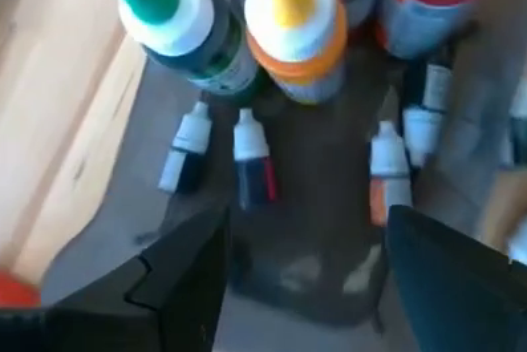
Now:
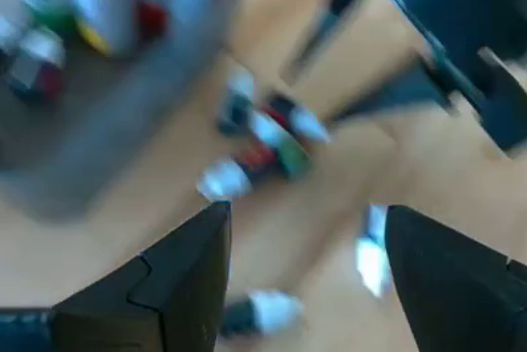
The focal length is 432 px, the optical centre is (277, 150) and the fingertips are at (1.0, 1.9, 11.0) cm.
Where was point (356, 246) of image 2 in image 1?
out of view
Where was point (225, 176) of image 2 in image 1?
out of view
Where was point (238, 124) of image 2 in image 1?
[525, 160]
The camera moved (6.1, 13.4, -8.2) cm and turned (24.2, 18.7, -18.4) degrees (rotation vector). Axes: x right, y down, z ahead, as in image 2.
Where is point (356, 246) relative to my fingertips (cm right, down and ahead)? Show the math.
Match in image 1: out of view, so can't triangulate
Estimated depth ≈ 26.2 cm
Right of the camera = (x - centre x) * depth / focal length = (356 - 277) * 26.2 / 432 = 4.8 cm
Down from the camera = (y - centre y) * depth / focal length = (246 - 150) * 26.2 / 432 = 5.8 cm
Offset = (right, down, depth) - fingertips = (4.8, 5.8, 26.2) - (1.0, 1.9, 11.0) = (3.8, 3.9, 15.2) cm
Would the fingertips close on that exact spot? no
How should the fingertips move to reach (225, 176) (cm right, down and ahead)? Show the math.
Match in image 1: out of view, so can't triangulate
Estimated depth ≈ 25.1 cm
Right of the camera = (x - centre x) * depth / focal length = (225 - 277) * 25.1 / 432 = -3.0 cm
Down from the camera = (y - centre y) * depth / focal length = (176 - 150) * 25.1 / 432 = 1.5 cm
Offset = (right, down, depth) - fingertips = (-3.0, 1.5, 25.1) - (1.0, 1.9, 11.0) = (-4.0, -0.4, 14.1) cm
Would the fingertips close on that exact spot? no
